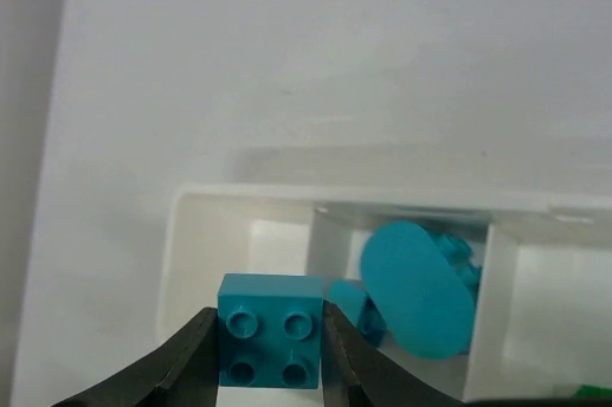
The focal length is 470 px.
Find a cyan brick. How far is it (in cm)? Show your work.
Pixel: (270, 348)
Edges: (268, 386), (271, 274)
Apparent size = sqrt((271 - 268)^2 + (386 - 274)^2) = 112 px
True size ≈ 3.4 cm
Distance from the camera = focal length * true size / apparent size = 470 * 3.4 / 112 = 14.3 cm
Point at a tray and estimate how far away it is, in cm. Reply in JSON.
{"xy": [176, 252], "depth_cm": 27.5}
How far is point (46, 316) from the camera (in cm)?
53.1
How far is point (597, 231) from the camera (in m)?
0.161
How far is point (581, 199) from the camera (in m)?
0.139
